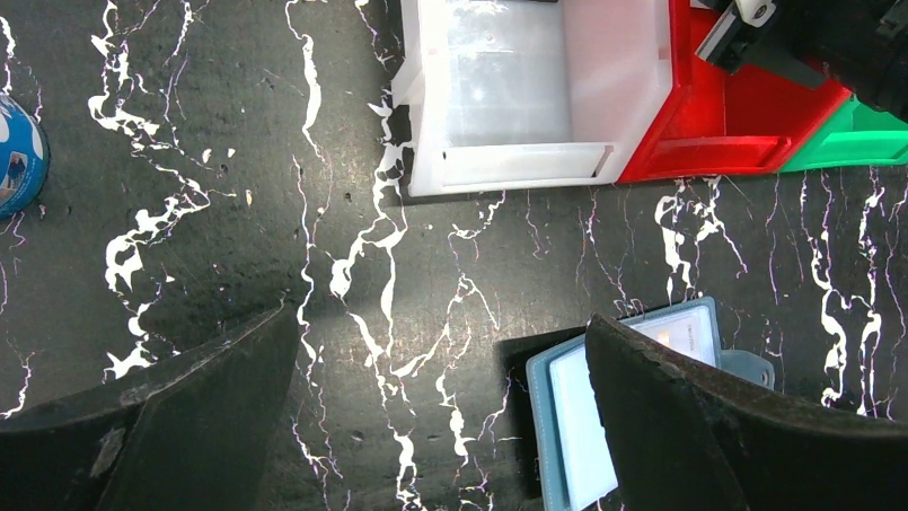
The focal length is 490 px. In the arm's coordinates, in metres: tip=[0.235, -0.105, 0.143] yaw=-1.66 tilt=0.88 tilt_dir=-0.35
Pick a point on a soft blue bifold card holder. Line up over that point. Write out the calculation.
Soft blue bifold card holder: pixel (575, 467)
Where the gripper would land: (373, 284)
Gap right in the image ≈ 0.115 m
Gap up in the image ≈ -0.109 m
Image right, in the arm's axes = (cos(yaw), sin(yaw)) = (cos(-1.66), sin(-1.66)) = (-0.089, -0.996)
Image up, in the arm's axes = (-sin(yaw), cos(yaw)) = (0.996, -0.089)
Move = gap right × image right + gap up × image up = 0.115 × (-0.089, -0.996) + (-0.109) × (0.996, -0.089) = (-0.119, -0.105) m
Goal = tip + move = (0.235, -0.105) + (-0.119, -0.105) = (0.116, -0.210) m
Distance to move = √((-0.119)² + (-0.105)²) = 0.159 m
Lined up already (within 0.02 m)? 0.159 ≥ 0.02, so no
